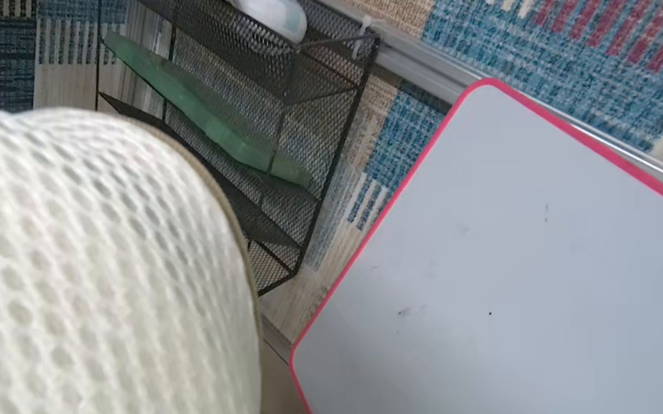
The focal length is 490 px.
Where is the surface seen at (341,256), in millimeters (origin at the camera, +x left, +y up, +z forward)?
(-6, -58, 629)

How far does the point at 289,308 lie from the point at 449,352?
0.306m

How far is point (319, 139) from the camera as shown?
0.579 meters

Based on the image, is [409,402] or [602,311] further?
[409,402]

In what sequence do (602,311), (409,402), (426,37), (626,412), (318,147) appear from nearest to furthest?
(626,412)
(602,311)
(409,402)
(426,37)
(318,147)

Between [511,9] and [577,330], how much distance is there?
0.262 metres

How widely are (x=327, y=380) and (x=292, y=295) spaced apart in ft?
0.578

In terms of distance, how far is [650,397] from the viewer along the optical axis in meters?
0.322

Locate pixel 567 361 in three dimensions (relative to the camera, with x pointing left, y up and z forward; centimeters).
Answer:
(-15.1, -9.7, 35.9)

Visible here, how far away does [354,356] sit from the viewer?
497 millimetres

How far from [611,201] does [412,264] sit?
15.7 cm

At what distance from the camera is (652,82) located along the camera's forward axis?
0.436 metres

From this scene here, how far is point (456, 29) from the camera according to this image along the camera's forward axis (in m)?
0.508

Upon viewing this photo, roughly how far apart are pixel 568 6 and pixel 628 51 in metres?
0.056

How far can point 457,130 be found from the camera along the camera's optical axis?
46.4 cm

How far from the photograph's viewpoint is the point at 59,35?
66.6 cm

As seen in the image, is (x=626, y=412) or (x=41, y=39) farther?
(x=41, y=39)

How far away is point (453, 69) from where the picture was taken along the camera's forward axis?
0.478 metres

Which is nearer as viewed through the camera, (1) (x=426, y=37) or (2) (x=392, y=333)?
(2) (x=392, y=333)

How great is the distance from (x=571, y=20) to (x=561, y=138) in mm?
114

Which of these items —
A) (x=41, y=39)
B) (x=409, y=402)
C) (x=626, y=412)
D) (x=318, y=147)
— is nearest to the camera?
(x=626, y=412)

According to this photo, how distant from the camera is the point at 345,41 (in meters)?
0.521

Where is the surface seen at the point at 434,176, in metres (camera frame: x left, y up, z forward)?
(-0.085, 0.024, 0.472)
